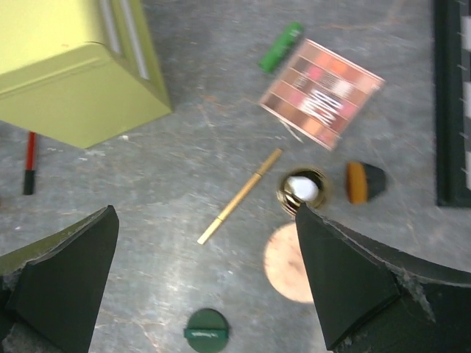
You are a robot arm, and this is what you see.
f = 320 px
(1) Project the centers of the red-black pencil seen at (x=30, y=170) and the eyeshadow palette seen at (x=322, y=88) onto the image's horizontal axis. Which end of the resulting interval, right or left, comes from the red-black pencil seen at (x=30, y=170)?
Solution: left
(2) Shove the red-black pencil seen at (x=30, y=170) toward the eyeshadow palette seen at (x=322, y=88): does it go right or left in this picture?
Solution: right
